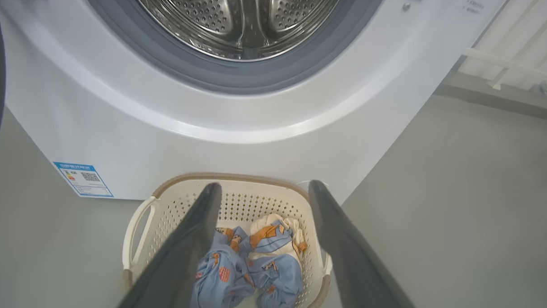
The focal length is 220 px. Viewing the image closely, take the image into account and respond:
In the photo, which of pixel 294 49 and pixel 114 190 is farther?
pixel 114 190

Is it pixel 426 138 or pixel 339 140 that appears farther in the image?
pixel 426 138

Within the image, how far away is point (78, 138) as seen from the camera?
1.005ft

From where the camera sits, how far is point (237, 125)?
336mm

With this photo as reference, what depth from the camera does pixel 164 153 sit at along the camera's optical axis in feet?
1.14

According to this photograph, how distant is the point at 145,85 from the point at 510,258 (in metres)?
0.90

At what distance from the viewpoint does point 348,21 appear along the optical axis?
0.24 meters

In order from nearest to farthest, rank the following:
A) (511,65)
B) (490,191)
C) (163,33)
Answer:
1. (163,33)
2. (490,191)
3. (511,65)

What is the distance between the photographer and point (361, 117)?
0.32 m

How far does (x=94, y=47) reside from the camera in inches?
9.12

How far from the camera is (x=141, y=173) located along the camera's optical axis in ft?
1.25

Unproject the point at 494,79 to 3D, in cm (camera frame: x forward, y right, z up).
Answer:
(127.5, 135.5, 45.7)

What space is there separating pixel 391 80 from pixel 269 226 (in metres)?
0.30

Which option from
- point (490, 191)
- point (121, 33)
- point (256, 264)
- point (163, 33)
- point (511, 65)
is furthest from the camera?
point (511, 65)

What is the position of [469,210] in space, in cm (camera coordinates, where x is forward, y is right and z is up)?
(63.3, 57.9, -16.6)

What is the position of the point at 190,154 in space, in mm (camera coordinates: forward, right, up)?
(353, -133, -1)

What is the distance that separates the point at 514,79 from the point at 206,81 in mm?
1934

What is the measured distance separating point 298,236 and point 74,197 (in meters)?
0.47

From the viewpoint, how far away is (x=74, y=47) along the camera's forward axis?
228 millimetres

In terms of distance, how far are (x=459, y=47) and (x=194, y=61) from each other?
1.063 feet

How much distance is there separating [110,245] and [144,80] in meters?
0.32

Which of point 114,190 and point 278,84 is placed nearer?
point 278,84

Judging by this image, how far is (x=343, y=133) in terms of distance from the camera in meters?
0.35
